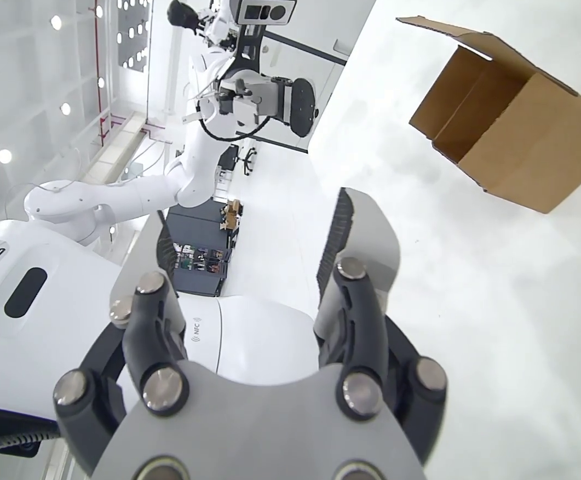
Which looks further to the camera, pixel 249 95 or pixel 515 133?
pixel 249 95

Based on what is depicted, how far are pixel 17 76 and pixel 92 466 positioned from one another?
6452 mm

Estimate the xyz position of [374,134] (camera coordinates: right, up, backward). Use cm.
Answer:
(14.7, 18.7, -46.3)

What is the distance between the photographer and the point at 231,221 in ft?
15.588

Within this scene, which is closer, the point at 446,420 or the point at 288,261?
the point at 446,420

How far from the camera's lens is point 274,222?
10.024 ft

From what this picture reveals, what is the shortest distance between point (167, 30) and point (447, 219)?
7452 mm

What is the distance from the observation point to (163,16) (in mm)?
5189

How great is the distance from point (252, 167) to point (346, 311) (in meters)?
4.810

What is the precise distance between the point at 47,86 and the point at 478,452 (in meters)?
6.988

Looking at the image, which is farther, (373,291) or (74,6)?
(74,6)

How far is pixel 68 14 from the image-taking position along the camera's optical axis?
411.5cm

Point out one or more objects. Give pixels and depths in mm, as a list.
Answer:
- carton (521, 136): 166 mm

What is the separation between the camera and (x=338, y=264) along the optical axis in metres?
0.086

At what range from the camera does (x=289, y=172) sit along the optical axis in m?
2.848

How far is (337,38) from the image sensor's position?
75.0 centimetres

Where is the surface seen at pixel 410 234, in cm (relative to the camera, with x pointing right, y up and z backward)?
(15.9, 0.6, -36.7)

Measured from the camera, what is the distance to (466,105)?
0.222 meters
